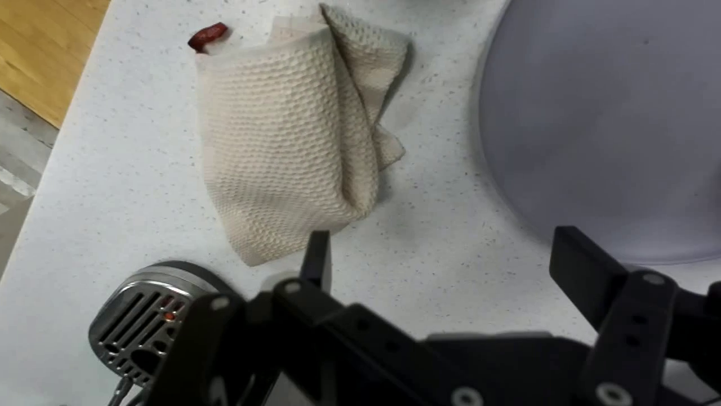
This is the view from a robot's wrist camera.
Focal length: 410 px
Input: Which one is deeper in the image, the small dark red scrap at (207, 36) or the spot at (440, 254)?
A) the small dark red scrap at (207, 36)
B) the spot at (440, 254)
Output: B) the spot at (440, 254)
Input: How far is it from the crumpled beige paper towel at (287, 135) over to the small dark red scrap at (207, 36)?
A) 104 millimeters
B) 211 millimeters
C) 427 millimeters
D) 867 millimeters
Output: A) 104 millimeters
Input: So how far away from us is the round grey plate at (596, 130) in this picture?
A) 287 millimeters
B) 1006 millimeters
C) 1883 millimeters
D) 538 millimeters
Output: A) 287 millimeters
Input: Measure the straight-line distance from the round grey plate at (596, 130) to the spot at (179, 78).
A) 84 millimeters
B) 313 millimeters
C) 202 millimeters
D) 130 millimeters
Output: B) 313 millimeters
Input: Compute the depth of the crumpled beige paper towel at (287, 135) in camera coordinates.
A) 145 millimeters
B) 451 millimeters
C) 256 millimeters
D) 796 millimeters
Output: C) 256 millimeters
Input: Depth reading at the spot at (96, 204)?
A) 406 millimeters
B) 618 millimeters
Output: A) 406 millimeters
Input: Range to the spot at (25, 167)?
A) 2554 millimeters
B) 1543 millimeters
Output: B) 1543 millimeters
